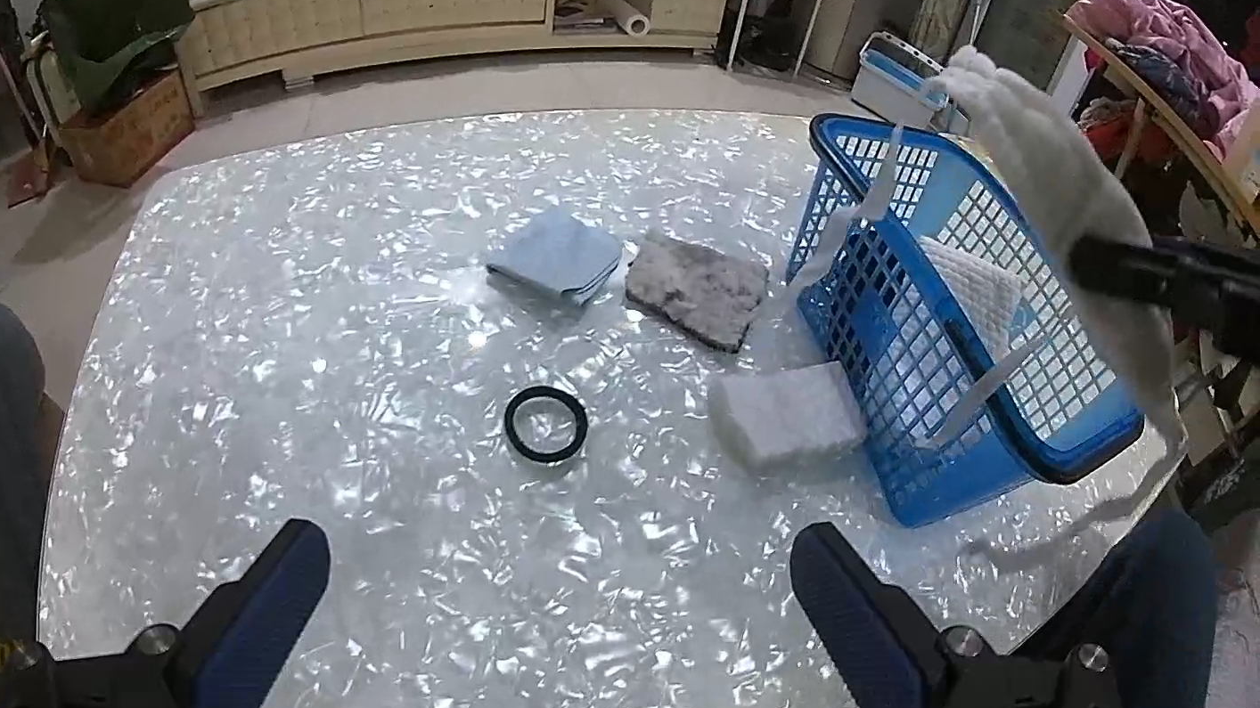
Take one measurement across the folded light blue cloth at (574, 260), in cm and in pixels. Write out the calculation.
Actual size: about 7.7 cm
Edge pixels: (513, 233), (610, 277)
Size in pixels = sqrt((610 - 513)^2 + (277 - 233)^2) = 107 px
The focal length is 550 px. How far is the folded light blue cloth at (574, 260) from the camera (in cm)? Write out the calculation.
Distance from the camera = focal length * actual size / size in pixels = 550 * 7.7 / 107 = 39.6 cm
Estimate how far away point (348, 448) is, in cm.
29.0
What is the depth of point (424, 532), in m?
0.27
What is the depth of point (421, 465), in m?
0.29
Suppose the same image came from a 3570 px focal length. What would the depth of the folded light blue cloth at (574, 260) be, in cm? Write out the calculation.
Distance from the camera = focal length * actual size / size in pixels = 3570 * 7.7 / 107 = 256.9 cm
